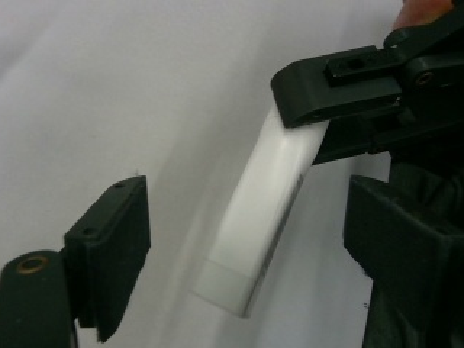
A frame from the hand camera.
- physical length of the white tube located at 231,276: 67 millimeters
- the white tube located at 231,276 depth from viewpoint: 110 millimeters
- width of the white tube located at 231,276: 20 millimeters
